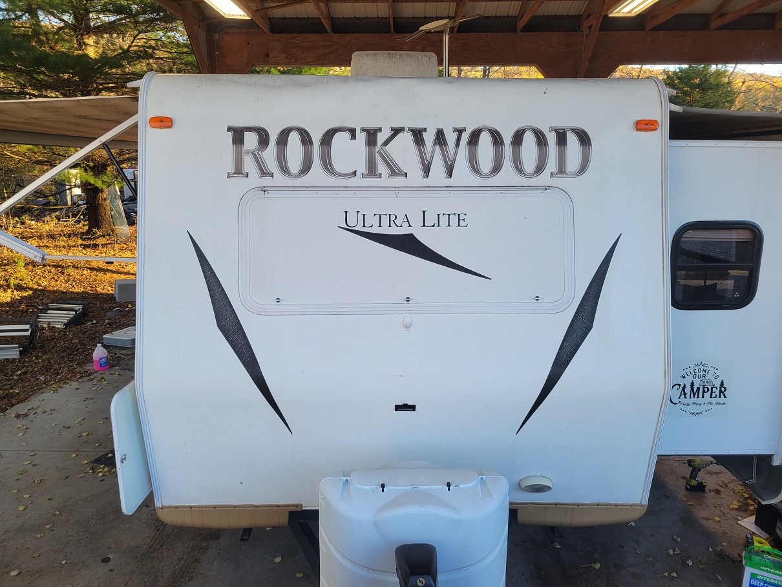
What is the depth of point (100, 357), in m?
6.653
